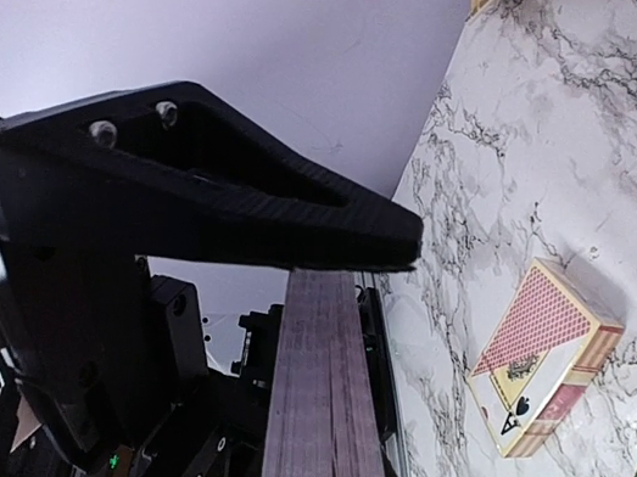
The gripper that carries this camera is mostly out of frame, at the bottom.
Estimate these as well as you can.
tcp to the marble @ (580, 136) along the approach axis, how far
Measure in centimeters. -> about 15.2 cm
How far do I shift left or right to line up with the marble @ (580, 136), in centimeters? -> 15.7 cm to the right
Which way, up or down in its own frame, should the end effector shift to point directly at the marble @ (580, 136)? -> up
